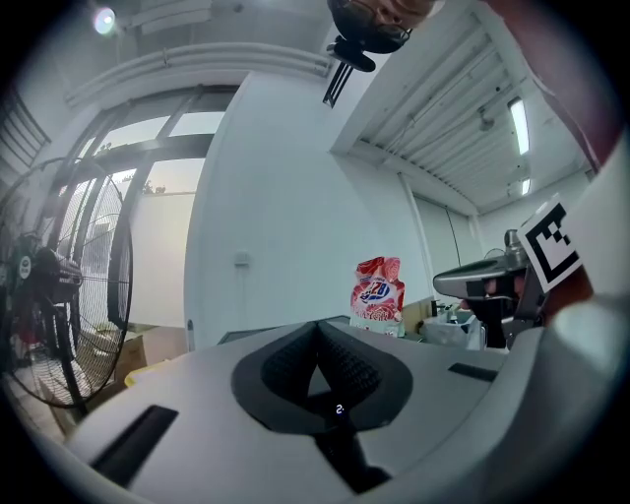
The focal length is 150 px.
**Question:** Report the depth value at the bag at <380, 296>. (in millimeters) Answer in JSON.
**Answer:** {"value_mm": 432}

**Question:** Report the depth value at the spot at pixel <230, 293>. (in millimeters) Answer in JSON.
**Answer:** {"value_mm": 874}

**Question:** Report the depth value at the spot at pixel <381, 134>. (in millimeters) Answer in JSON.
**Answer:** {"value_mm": 1577}

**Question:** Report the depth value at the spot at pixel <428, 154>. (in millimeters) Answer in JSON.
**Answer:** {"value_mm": 1827}

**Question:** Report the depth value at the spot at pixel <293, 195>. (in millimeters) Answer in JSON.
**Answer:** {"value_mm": 1207}

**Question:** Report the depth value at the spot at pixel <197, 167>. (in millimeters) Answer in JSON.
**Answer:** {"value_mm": 1312}

